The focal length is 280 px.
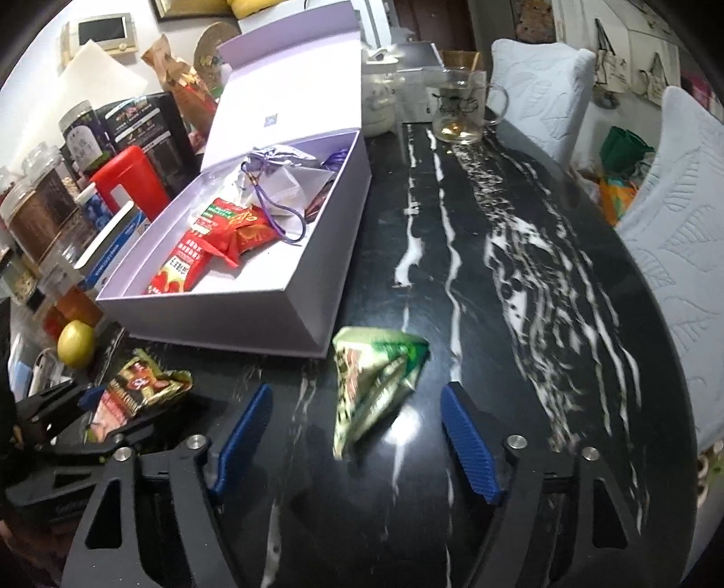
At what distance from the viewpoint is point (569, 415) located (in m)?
0.104

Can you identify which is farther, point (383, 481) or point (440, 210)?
point (440, 210)

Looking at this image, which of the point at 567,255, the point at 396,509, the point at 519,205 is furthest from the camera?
the point at 519,205

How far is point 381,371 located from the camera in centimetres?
12.2

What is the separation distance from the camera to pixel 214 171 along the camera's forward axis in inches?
11.57

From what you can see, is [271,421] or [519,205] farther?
[519,205]

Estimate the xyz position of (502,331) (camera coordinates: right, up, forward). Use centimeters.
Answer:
(8.4, -1.3, 14.4)

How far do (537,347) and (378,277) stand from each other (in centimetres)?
11.2

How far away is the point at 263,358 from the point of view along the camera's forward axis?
0.168 meters

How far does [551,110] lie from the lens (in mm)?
348

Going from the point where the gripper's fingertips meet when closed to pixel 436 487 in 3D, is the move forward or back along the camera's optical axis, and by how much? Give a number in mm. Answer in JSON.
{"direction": "back", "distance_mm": 26}

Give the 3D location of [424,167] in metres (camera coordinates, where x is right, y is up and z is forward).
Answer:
(0.078, 0.160, 0.282)

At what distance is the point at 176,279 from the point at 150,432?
0.152 meters

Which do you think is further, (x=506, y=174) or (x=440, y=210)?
(x=506, y=174)

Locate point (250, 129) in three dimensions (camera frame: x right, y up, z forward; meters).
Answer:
(-0.133, 0.224, 0.278)

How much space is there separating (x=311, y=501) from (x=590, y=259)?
247 mm

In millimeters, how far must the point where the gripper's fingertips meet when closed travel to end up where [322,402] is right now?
27

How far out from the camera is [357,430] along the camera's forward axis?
0.357 ft

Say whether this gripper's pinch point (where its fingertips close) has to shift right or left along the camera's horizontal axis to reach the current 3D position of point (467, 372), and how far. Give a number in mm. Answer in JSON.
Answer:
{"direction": "right", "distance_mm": 57}

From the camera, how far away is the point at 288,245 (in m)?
0.231

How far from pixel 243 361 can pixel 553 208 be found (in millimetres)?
290

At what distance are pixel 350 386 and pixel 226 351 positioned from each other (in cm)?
10.6

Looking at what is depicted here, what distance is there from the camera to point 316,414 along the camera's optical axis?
0.455ft

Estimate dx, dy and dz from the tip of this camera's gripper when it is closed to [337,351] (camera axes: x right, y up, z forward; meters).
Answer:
(-0.011, 0.014, 0.014)

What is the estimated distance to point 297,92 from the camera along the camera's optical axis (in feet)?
0.858

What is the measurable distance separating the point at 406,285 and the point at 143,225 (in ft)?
1.028

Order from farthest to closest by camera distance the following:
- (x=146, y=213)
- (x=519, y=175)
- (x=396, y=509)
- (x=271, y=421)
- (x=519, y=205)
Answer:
(x=146, y=213)
(x=519, y=175)
(x=519, y=205)
(x=271, y=421)
(x=396, y=509)
